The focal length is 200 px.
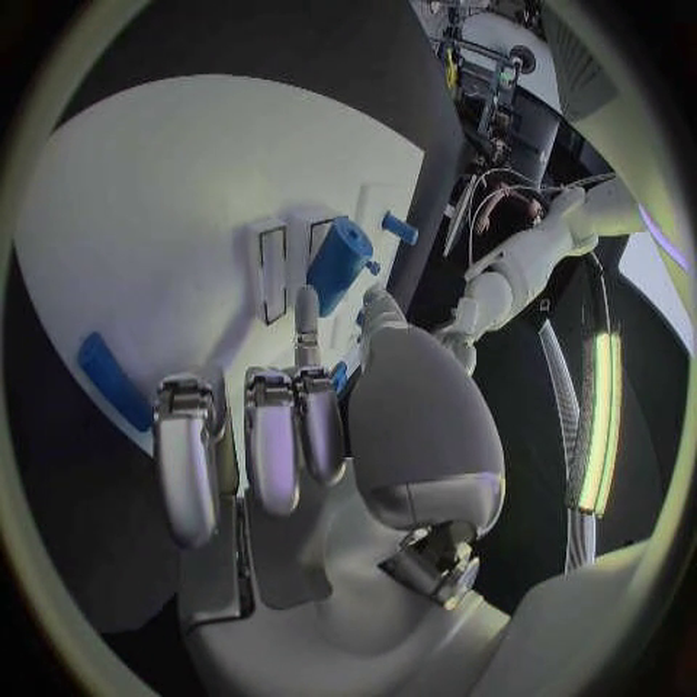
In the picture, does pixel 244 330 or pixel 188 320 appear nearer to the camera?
pixel 188 320

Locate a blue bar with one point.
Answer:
(115, 381)

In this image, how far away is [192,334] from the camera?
96 mm

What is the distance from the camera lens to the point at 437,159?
0.285 metres

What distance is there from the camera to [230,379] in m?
0.139

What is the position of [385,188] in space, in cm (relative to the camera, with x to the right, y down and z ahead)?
(4.6, -14.4, 19.1)

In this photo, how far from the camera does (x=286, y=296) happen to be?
13.7 centimetres

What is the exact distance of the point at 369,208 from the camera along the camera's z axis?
0.183 meters

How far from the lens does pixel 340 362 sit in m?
0.345

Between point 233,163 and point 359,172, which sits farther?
point 359,172

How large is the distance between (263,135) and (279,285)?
0.246 feet

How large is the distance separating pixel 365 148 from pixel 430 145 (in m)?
0.199

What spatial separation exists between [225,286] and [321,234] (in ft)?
0.221

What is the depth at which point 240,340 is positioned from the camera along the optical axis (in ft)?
0.434

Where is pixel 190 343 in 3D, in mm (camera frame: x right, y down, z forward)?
(-93, -2, 97)

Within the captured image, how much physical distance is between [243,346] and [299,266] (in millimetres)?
64

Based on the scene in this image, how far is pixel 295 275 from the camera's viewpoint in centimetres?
13.1
